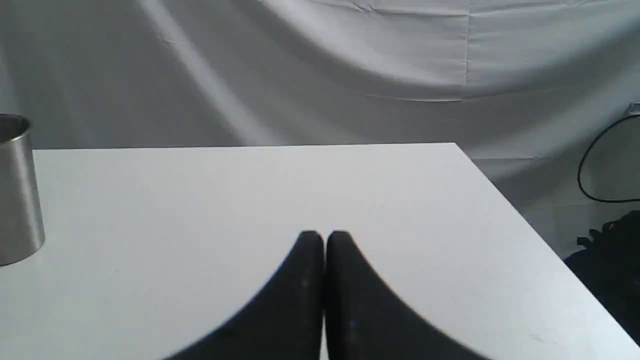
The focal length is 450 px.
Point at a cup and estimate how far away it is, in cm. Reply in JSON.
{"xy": [21, 214], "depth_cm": 41.0}
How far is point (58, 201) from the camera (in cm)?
51.1
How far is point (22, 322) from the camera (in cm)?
35.0
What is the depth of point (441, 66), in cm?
98.0
